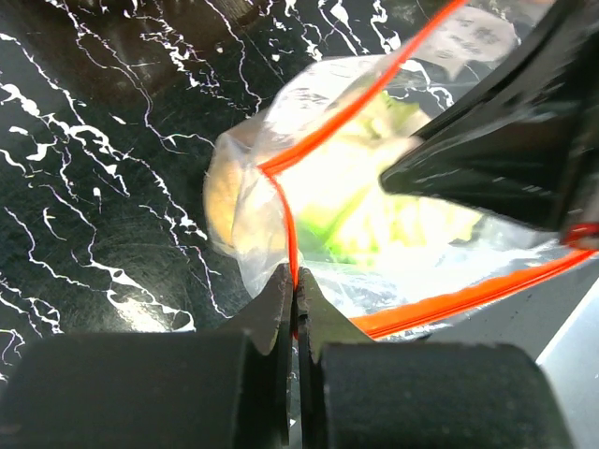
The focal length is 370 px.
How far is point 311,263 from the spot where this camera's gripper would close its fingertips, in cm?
3.4

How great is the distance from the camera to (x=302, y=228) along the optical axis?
183mm

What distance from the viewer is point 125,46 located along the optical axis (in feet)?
0.94

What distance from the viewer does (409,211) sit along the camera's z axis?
0.19 meters

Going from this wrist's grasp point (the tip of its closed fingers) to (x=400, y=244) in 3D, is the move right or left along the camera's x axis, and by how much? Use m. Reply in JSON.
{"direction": "right", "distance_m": 0.054}

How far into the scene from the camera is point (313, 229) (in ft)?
0.60

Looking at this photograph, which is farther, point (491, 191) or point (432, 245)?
point (432, 245)

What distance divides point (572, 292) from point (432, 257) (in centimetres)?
33.0

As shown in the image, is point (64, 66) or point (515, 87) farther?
point (64, 66)

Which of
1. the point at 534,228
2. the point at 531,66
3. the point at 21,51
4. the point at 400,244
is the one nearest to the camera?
the point at 531,66

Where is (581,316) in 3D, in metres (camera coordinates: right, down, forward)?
(0.330, 0.104, 0.424)

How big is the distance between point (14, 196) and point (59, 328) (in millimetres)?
103

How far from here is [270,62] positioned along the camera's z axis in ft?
1.05

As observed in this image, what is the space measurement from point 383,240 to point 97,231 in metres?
0.22

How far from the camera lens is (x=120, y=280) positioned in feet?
0.94

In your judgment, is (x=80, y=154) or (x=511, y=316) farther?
(x=511, y=316)

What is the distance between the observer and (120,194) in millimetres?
286

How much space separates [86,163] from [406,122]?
0.24 meters

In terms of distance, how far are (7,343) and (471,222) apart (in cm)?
32.7

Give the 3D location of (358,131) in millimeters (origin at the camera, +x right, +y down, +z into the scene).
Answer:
(30, -51, 192)

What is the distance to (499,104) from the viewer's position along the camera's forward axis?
5.49 inches

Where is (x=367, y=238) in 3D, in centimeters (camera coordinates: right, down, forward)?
(3.4, 0.5, 18.6)

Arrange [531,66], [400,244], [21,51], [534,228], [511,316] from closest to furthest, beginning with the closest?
[531,66] → [534,228] → [400,244] → [21,51] → [511,316]

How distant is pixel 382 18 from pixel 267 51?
0.409ft

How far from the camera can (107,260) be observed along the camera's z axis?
11.14 inches

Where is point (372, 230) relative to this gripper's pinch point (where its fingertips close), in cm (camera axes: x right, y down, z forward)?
(3.8, -1.8, 3.7)

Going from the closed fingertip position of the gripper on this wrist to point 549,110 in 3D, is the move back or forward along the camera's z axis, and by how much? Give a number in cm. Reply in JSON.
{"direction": "back", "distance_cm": 3.1}
